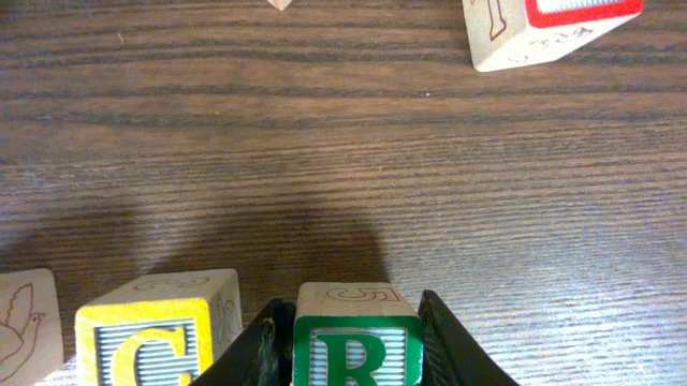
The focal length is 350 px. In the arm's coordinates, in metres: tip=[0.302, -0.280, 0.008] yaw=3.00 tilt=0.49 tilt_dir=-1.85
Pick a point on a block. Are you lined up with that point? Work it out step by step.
Block: at (359, 323)
Spot straight below the gripper: (340, 316)
Error right in the image ≈ 0.004 m
Error up in the image ≈ 0.004 m
Image right, in the arm's axes = (cos(yaw), sin(yaw)) = (cos(3.00), sin(3.00)) = (-0.990, 0.141)
Image up, in the arm's axes = (-sin(yaw), cos(yaw)) = (-0.141, -0.990)
Move = error right × image right + error up × image up = 0.004 × (-0.990, 0.141) + 0.004 × (-0.141, -0.990) = (-0.005, -0.003) m
Goal = tip + move = (0.302, -0.280) + (-0.005, -0.003) = (0.297, -0.283) m
Distance to move = √((-0.005)² + (-0.003)²) = 0.006 m
Lined up (within 0.02 m)? 0.006 < 0.02, so yes
